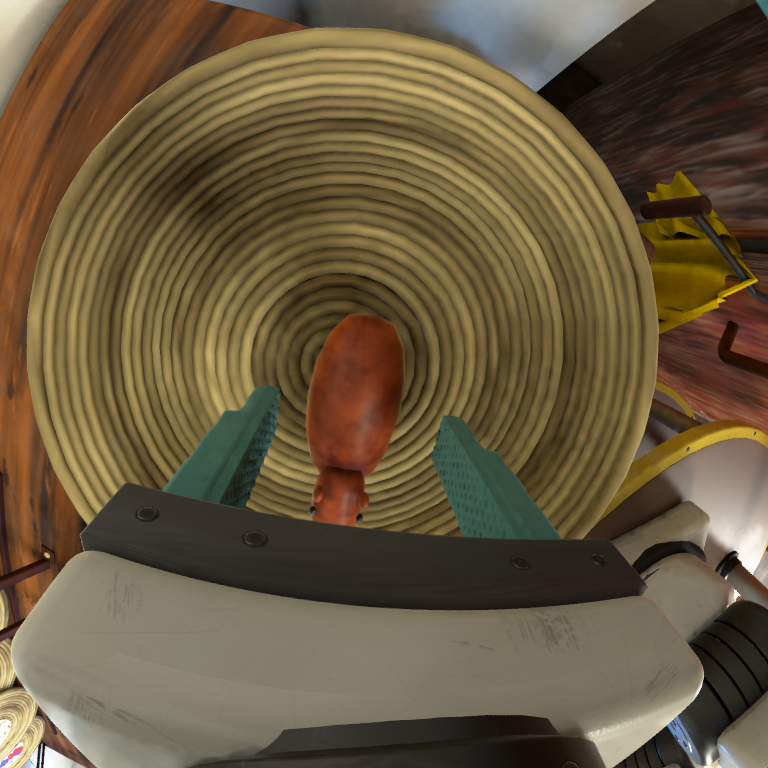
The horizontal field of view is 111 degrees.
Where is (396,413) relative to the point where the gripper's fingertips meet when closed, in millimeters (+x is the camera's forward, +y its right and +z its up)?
(12, 18, 5)

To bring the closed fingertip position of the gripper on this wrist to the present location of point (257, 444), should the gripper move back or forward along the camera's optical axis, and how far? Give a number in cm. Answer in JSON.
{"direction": "back", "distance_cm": 5.4}

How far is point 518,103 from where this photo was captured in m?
0.14

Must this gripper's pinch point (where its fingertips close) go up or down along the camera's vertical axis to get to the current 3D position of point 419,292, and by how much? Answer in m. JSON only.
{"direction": "up", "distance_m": 0.075}

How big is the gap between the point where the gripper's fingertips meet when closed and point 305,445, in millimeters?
88

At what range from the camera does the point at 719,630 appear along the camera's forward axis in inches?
7.96

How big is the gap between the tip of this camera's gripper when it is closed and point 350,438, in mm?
8

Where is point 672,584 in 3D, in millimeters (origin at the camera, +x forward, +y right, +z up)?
(275, 278, -193)

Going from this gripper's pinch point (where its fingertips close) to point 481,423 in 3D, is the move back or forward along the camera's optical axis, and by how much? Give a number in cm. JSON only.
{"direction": "forward", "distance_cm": 8.2}

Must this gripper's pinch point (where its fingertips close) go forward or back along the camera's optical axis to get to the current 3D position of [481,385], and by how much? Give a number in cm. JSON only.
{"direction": "forward", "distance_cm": 7.4}

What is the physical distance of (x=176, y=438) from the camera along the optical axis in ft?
0.82

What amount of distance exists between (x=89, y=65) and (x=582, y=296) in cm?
39.2

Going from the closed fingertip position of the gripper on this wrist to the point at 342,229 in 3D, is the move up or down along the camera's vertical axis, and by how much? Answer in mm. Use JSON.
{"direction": "up", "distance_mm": 111}

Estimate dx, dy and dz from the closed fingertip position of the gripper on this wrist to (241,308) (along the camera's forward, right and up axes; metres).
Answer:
(0.047, -0.076, 0.066)

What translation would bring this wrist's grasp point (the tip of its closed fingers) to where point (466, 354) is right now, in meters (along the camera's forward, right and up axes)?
(0.067, 0.065, 0.038)

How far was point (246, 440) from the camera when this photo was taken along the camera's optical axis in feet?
0.39

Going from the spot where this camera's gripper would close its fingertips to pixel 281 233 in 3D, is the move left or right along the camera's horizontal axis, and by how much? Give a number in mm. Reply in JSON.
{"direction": "left", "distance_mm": 50}

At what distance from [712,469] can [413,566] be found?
48.1 cm

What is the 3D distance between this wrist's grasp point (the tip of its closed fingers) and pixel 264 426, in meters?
0.05

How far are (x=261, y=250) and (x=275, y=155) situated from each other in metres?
0.06
